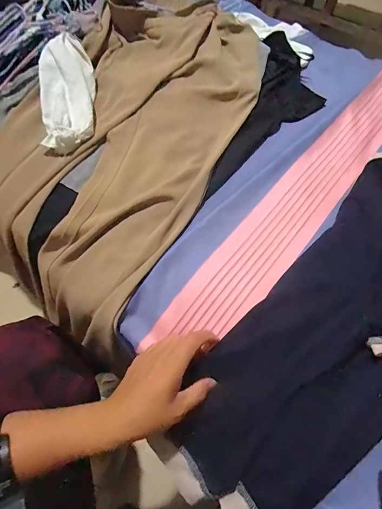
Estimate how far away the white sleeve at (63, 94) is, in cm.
57.2
